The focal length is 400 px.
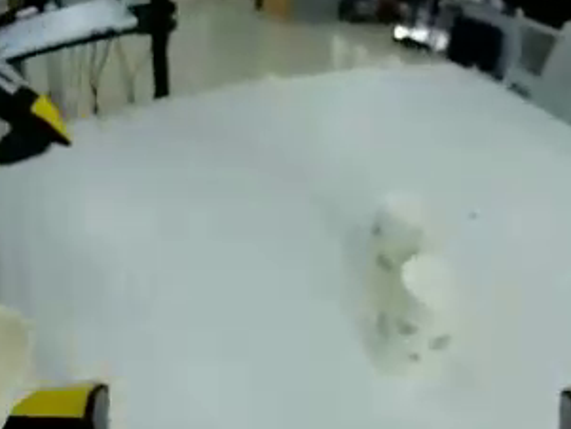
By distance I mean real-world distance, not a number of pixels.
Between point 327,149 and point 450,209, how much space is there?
0.198m

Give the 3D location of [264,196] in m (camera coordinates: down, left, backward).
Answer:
(-0.021, 0.024, -0.472)

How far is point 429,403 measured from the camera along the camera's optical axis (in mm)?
270

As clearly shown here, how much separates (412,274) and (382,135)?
0.404 metres

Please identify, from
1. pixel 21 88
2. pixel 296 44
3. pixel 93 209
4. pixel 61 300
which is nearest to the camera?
pixel 21 88

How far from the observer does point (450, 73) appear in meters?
0.998

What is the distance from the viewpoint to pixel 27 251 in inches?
14.52

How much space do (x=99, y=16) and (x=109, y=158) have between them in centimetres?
30.8

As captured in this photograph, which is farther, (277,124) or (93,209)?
(277,124)

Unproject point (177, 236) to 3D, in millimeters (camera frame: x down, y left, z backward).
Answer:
(22, 112, -407)

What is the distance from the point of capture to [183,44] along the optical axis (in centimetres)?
398.2

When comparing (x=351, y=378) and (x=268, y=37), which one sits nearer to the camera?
(x=351, y=378)

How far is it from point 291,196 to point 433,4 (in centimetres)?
518.8

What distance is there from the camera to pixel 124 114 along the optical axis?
25.11 inches

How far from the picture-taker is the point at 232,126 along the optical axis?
0.617 meters

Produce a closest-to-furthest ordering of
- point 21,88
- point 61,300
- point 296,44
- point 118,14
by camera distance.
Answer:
point 21,88
point 61,300
point 118,14
point 296,44

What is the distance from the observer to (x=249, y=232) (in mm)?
420

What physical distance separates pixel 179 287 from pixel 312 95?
50.4 cm

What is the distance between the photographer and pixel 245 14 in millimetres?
5300

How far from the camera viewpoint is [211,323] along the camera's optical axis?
323 millimetres

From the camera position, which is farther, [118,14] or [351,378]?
[118,14]

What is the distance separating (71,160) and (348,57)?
3908 mm

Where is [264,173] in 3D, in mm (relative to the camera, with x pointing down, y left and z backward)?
(-52, 27, -510)
